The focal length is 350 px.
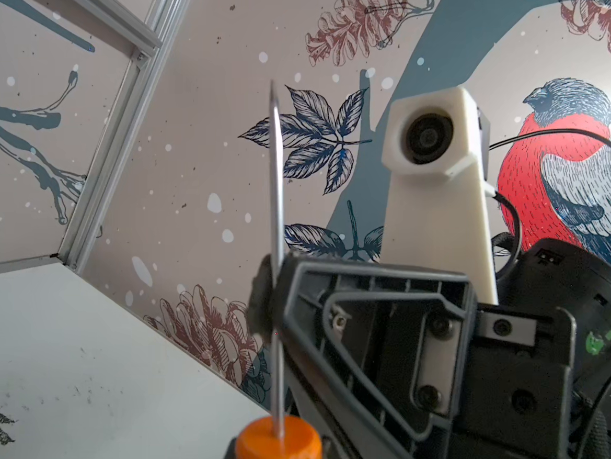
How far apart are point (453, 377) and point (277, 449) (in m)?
0.069

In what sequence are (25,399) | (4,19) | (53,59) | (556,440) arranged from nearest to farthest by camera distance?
(556,440) → (25,399) → (4,19) → (53,59)

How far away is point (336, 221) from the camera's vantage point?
61.4cm

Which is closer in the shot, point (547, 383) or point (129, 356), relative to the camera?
point (547, 383)

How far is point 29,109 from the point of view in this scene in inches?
19.62

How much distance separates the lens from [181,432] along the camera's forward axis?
0.445 m

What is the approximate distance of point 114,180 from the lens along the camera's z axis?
67.4 cm

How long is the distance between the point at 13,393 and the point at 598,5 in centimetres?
87.6

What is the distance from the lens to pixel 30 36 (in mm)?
457

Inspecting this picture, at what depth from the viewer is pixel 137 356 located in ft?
1.725

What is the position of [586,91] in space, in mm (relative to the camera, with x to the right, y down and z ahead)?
(395, -181, 543)

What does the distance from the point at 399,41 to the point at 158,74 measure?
418 mm

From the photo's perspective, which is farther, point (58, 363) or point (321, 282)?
point (58, 363)

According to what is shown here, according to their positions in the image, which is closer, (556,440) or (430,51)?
(556,440)

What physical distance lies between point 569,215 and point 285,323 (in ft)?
2.053

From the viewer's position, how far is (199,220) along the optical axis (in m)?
0.653

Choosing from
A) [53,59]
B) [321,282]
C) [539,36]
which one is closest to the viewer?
[321,282]

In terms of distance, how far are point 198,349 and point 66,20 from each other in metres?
0.548

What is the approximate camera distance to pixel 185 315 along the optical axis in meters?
0.675

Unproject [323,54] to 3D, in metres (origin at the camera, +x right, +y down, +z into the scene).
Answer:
(0.026, -0.264, 0.595)

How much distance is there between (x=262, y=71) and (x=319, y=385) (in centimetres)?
60.5

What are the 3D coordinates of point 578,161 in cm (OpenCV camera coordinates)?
(39.4, -9.0, 55.2)

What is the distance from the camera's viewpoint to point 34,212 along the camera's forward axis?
58.0 cm
